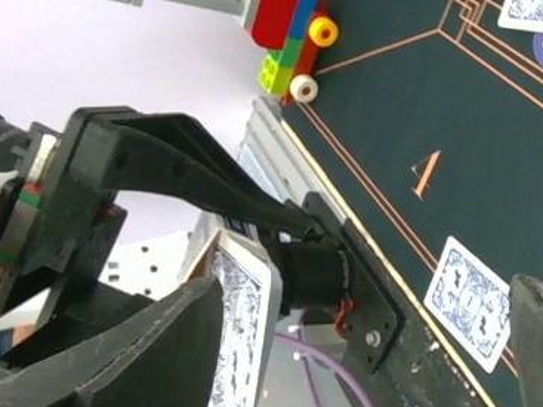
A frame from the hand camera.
<question>Would you say the spot at pixel (357, 276) is behind the spot at pixel (463, 228), depth-wise, from the camera's view?</question>
<answer>Yes.</answer>
<question>What is the distance between the camera and the spot at pixel (469, 286)?</question>
<answer>About 46.0 cm.</answer>
<question>Pick the nearer of the spot at pixel (364, 265) and the spot at pixel (156, 228).</question>
<answer>The spot at pixel (364, 265).</answer>
<question>Next: depth of the spot at pixel (412, 231) minus depth of the spot at pixel (12, 271).</question>
<answer>About 29.7 cm.</answer>
